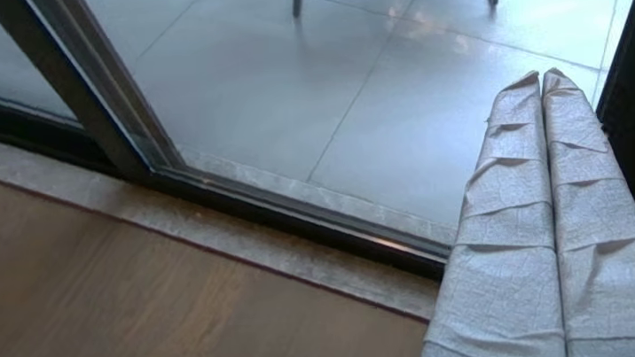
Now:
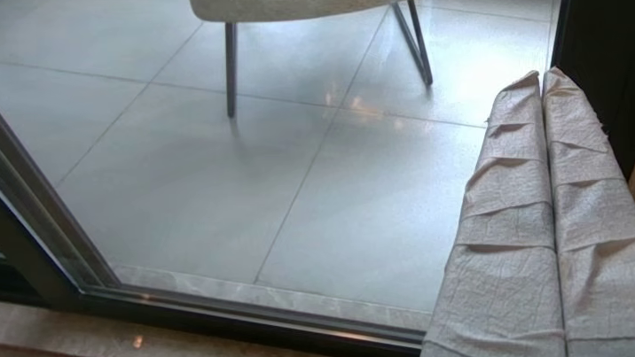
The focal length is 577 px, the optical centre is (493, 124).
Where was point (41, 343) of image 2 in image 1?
[117, 211]
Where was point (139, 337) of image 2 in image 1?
[202, 218]
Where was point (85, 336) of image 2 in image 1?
[153, 209]
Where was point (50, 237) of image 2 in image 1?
[124, 116]
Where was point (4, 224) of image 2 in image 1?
[84, 99]
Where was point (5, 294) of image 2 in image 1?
[86, 161]
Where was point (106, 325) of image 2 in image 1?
[172, 201]
